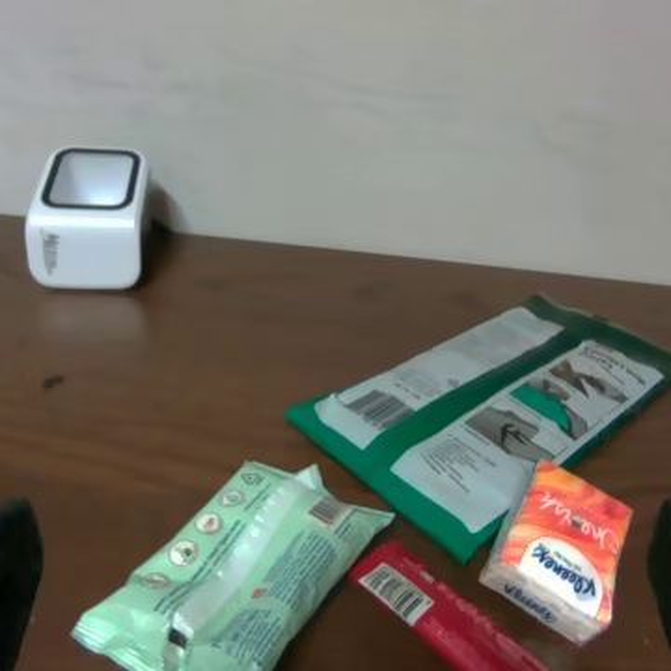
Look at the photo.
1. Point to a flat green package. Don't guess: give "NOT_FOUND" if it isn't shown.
column 492, row 420
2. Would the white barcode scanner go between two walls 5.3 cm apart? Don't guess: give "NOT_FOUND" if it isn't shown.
no
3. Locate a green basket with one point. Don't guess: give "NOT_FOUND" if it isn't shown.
NOT_FOUND
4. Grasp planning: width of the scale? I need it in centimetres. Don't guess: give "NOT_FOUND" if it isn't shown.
NOT_FOUND
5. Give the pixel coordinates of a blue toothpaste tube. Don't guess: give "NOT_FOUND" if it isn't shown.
NOT_FOUND
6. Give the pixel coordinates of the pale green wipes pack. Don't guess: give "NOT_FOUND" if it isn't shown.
column 241, row 567
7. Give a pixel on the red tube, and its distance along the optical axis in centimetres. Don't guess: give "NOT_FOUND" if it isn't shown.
column 446, row 616, 26.7 cm
